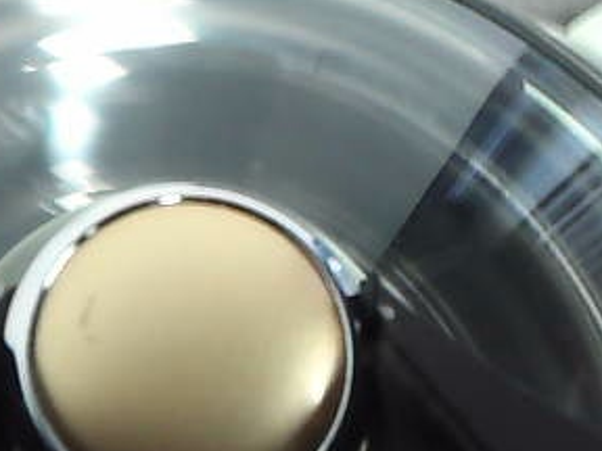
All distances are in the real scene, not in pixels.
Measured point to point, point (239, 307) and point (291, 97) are 100 millimeters apart.
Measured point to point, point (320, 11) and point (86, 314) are 114 millimeters apart.
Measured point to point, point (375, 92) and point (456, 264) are 39 millimeters apart.
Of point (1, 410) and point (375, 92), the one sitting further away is point (375, 92).
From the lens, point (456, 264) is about 198 millimeters away.
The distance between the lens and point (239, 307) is 109 millimeters.
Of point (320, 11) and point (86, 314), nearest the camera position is point (86, 314).
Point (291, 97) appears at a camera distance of 202 millimeters.
